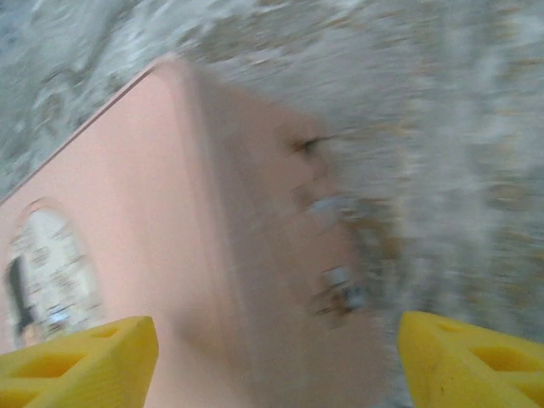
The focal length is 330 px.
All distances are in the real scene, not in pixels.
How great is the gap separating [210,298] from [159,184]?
0.038 metres

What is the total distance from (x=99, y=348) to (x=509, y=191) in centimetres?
13.8

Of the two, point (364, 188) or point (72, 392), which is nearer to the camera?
point (72, 392)

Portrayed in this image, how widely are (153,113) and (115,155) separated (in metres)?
0.025

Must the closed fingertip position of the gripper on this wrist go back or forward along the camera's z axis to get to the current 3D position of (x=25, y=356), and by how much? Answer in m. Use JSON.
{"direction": "back", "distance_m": 0.024}

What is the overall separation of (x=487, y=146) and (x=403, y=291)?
67 mm

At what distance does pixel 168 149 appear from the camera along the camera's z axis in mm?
97

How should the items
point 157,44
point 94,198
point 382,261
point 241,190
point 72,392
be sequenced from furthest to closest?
point 157,44, point 382,261, point 94,198, point 241,190, point 72,392

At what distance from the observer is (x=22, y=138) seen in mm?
397

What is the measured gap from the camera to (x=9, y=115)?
42.2cm

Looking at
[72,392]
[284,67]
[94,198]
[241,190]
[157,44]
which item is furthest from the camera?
[157,44]

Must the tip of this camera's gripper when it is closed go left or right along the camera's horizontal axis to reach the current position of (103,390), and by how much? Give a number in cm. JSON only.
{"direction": "left", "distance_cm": 3.6}

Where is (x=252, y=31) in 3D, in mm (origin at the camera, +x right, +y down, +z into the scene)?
(-12, -97, 186)

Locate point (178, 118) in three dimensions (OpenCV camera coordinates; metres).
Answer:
(-0.027, -0.024, 0.095)

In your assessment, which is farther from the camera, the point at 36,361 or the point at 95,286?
the point at 95,286

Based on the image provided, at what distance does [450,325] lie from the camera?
8.0 cm

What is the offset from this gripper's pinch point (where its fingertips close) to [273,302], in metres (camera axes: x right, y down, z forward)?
(-0.001, -0.007, 0.004)

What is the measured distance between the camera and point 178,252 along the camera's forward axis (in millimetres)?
97

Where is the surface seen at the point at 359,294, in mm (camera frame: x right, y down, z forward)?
(38, 41, 148)

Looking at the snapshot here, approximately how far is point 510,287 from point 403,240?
4.1 cm

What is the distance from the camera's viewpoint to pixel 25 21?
385 mm

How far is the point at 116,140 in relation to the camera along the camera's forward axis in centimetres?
11.2

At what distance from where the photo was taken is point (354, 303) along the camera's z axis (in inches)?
5.55

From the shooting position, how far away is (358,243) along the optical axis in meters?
0.154

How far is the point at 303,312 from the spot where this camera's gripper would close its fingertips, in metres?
0.017

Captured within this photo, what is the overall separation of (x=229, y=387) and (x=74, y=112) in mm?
321
